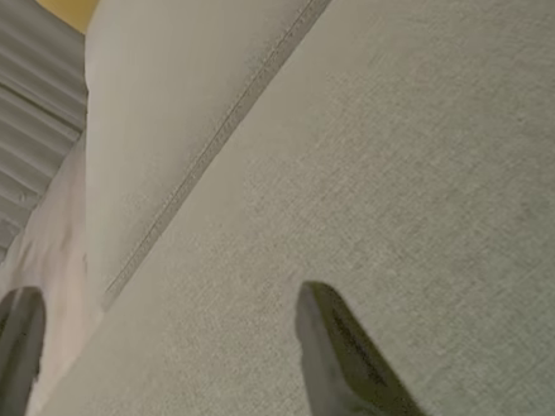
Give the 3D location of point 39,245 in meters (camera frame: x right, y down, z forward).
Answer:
(-1.198, 0.187, 3.003)

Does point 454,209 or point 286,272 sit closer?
point 454,209

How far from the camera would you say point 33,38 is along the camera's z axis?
3497 mm

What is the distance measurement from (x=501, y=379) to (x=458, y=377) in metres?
0.013

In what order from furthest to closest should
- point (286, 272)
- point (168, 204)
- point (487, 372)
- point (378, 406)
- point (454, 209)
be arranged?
point (168, 204) → point (286, 272) → point (454, 209) → point (487, 372) → point (378, 406)

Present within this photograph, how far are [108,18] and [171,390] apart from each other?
1.754 meters

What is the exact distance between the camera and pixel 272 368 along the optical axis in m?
0.250

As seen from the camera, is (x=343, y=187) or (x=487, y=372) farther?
(x=343, y=187)

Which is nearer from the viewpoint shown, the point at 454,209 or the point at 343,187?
the point at 454,209

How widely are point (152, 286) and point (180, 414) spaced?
0.133m

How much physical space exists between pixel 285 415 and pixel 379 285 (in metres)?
0.059

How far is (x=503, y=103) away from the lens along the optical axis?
0.764 ft

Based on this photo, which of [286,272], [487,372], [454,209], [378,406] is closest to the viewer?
[378,406]

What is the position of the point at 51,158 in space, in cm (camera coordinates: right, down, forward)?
(-142.1, -31.9, 378.4)

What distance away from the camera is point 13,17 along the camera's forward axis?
3.425 metres

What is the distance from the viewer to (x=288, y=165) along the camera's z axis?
1.086 feet

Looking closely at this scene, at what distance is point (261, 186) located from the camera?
1.128 ft

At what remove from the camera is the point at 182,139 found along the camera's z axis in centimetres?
64.1

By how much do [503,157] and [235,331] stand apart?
132mm

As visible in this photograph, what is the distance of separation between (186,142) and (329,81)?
30.7 cm

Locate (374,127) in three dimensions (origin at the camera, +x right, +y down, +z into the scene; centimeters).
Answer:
(4.1, -3.5, 28.7)

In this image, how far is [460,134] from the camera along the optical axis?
0.790 feet

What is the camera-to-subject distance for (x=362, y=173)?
0.900ft
